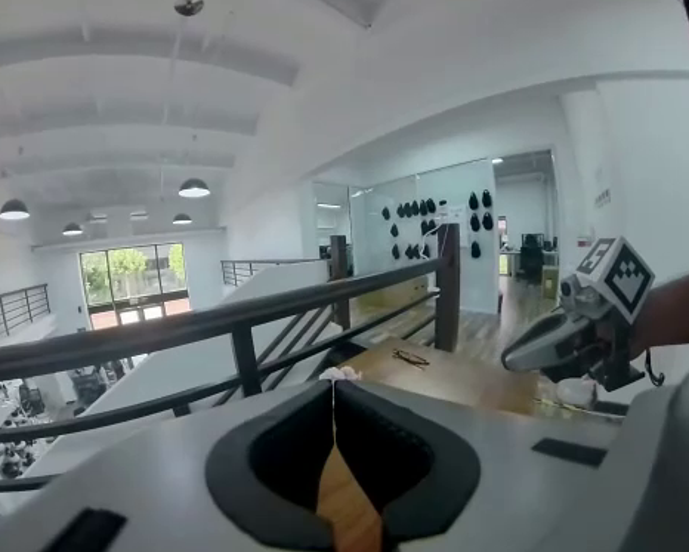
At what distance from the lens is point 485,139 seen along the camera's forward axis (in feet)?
7.237

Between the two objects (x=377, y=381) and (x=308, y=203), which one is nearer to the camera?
(x=377, y=381)

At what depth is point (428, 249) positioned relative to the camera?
381.3cm

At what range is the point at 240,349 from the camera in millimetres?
610

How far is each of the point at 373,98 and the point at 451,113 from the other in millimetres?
828

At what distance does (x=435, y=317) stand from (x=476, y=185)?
2601 mm

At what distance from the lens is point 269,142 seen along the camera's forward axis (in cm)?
338.2

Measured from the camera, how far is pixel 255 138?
376.0 cm

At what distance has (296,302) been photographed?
28.56 inches

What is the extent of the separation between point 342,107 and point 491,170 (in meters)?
2.325

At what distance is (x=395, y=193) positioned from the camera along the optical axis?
4.084 metres

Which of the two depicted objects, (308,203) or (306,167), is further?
(308,203)

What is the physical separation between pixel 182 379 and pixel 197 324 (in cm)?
165.6

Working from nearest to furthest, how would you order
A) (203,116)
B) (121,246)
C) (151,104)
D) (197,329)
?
(197,329) → (151,104) → (203,116) → (121,246)

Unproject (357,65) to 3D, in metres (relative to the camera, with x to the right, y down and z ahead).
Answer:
(0.173, -2.286, 1.895)

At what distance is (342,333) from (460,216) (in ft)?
10.622

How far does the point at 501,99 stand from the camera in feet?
4.034

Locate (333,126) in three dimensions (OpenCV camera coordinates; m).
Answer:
(-0.111, -1.758, 2.332)

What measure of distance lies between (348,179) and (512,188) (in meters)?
4.550

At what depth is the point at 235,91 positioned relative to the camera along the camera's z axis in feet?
8.624

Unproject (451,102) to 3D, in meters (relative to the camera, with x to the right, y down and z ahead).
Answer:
(0.859, -1.346, 1.407)

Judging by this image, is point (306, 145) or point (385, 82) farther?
point (306, 145)

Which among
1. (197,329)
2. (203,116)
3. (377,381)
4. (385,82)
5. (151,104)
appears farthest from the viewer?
(203,116)
